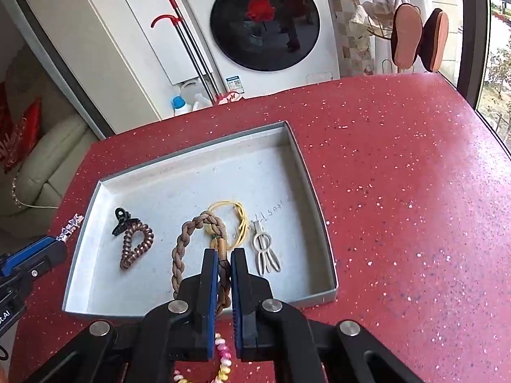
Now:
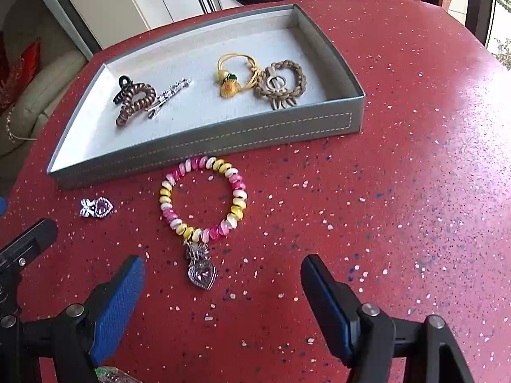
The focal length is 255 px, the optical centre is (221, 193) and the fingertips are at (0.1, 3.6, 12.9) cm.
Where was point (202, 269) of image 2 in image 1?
out of view
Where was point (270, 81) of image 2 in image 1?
[257, 239]
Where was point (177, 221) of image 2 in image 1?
[178, 377]
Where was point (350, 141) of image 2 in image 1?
[325, 309]
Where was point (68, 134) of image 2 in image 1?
[75, 267]
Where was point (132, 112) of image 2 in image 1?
[133, 259]
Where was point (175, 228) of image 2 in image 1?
[177, 381]
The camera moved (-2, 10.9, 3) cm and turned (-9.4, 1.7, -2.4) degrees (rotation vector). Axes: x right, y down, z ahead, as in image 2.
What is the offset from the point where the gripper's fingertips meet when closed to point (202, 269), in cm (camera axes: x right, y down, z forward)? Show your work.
In image 1: out of view, so can't triangulate
Depth ≈ 15.3 cm
Right of the camera = (x - centre x) · depth / focal length = (202 - 221) · 15.3 / 255 = -1.1 cm
Down from the camera = (y - centre y) · depth / focal length = (269 - 193) · 15.3 / 255 = 4.6 cm
From the fingertips = (right, down, depth) - fingertips = (-1.1, 4.6, 15.3) - (0.1, 3.6, 12.9) = (-1.2, 1.0, 2.4) cm
Would closing now pinch that exact spot? no
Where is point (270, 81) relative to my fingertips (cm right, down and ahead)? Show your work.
In image 1: (257, 239)
Lens distortion: too large to triangulate
Depth ≈ 21.9 cm
Right of the camera ≈ 4.6 cm
Down from the camera ≈ -10.4 cm
From the fingertips = (right, down, depth) - fingertips = (4.6, -10.4, 21.9) - (0.1, 3.6, 12.9) = (4.5, -14.0, 9.0) cm
Would closing now pinch that exact spot? no
